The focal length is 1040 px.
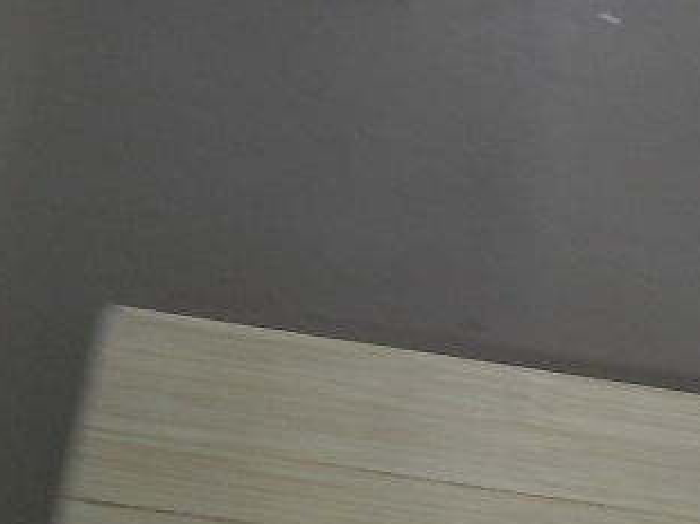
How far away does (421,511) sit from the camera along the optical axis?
33.6 cm

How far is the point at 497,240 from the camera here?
368 mm

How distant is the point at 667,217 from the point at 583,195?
0.103 feet

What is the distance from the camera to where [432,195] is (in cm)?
37.1

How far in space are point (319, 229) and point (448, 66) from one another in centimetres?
7.5

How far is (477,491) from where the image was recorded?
33.7 centimetres

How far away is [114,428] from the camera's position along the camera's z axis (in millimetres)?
342

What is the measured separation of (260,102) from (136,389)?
0.109 meters

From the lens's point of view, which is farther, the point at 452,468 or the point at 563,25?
the point at 563,25

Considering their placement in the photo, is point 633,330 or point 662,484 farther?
point 633,330

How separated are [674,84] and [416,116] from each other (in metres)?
0.095

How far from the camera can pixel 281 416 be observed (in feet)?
1.122

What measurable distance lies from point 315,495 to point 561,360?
0.098 m

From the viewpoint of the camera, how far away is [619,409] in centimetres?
34.2

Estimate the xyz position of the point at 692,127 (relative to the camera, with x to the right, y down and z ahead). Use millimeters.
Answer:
(124, -49, 374)

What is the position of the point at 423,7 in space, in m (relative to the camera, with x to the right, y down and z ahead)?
(0.027, -0.091, 0.382)

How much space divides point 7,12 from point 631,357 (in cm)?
24.9

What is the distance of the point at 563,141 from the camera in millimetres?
374

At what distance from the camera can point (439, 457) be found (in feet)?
1.113

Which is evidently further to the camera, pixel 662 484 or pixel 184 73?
pixel 184 73

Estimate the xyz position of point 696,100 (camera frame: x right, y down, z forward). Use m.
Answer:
(0.126, -0.059, 0.376)
